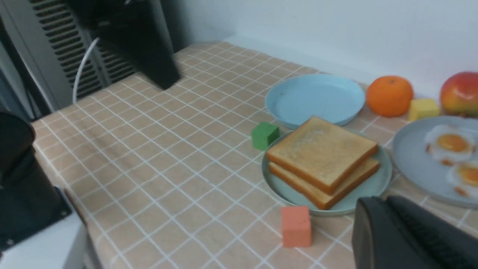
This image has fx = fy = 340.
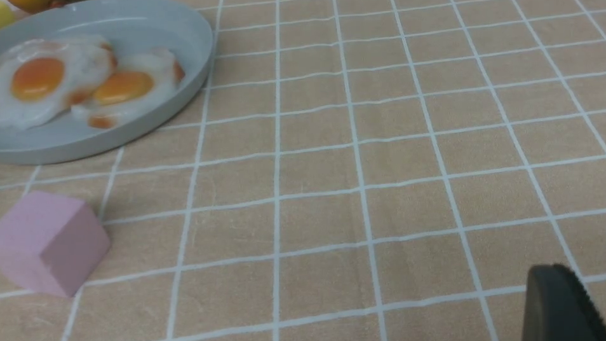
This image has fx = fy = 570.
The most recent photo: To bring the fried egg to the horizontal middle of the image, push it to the right.
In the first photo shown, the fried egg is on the right.
